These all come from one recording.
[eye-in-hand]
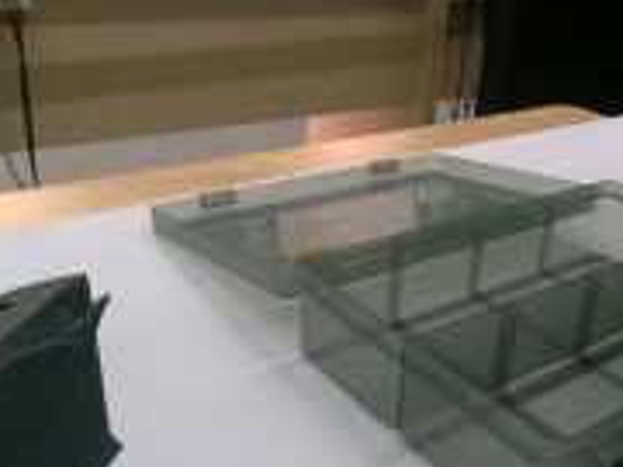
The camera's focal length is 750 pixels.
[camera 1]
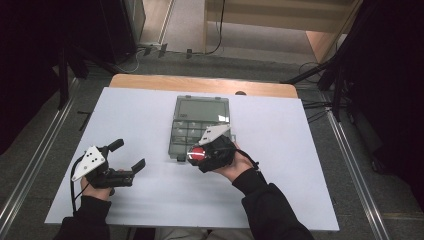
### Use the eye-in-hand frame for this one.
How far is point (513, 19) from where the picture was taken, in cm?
121.1 centimeters.

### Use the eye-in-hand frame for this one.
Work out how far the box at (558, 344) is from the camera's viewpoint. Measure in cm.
29.3 centimeters.

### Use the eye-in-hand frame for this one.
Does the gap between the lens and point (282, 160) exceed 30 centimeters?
Yes.

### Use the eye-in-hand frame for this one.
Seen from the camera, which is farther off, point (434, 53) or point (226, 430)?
Point (434, 53).

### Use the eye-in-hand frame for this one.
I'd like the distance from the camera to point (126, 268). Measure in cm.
36.7 centimeters.

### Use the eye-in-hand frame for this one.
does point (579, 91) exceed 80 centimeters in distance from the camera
Yes.

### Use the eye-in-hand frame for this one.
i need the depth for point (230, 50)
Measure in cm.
153.0 centimeters.

